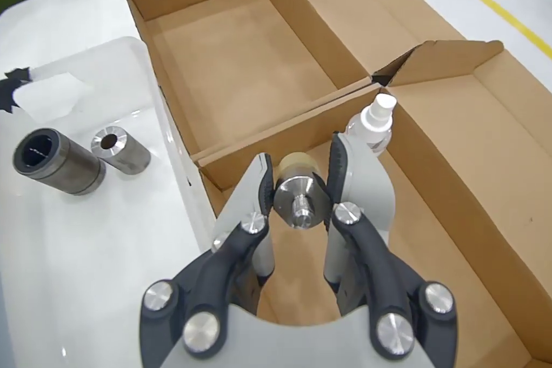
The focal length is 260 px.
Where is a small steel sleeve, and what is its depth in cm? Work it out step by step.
Position in the image: (121, 147)
Edges: (111, 165), (130, 135)
Size in pixels = sqrt((130 - 111)^2 + (165 - 135)^2) = 36 px
True size: about 3.8 cm
Distance from the camera = focal length * true size / size in pixels = 260 * 3.8 / 36 = 27.4 cm
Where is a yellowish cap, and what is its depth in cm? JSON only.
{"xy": [297, 189], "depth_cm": 10.6}
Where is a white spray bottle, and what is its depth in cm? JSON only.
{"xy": [374, 125], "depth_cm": 20.1}
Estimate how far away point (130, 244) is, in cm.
27.6
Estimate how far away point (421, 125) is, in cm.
26.6
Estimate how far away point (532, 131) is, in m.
0.348
